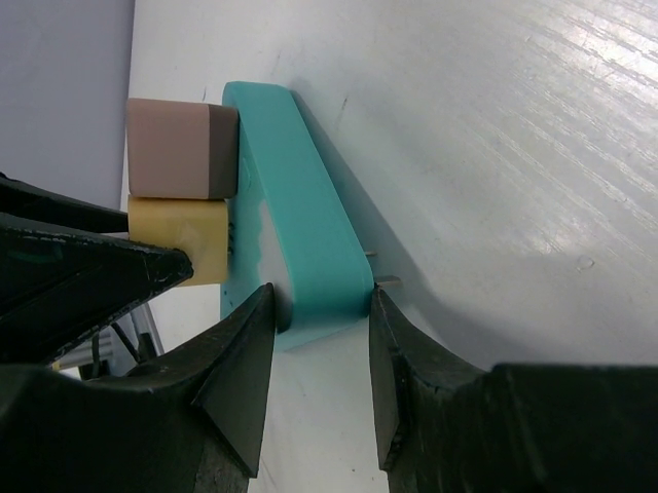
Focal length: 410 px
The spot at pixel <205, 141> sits 17.6cm from the camera.
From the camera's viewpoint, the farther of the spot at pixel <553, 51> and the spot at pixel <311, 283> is the spot at pixel <311, 283>.
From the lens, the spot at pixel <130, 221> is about 17.3cm away.
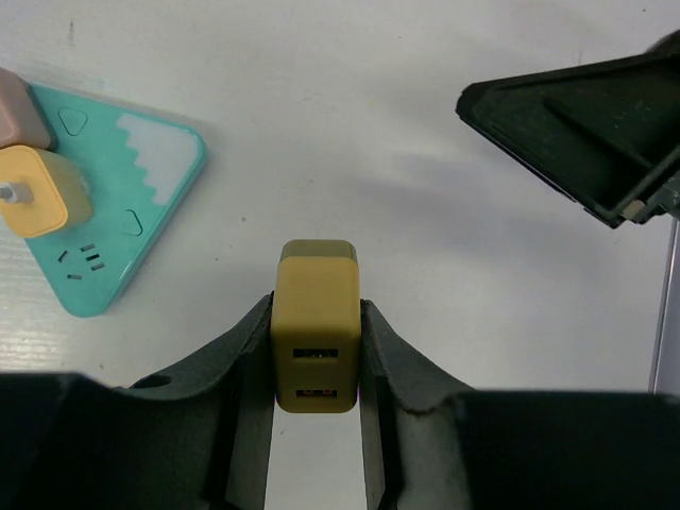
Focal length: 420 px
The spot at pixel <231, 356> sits 9.0cm from the camera.
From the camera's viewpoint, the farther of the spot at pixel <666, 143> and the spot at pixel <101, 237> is the spot at pixel <101, 237>.
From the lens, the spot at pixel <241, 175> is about 32.0cm away.
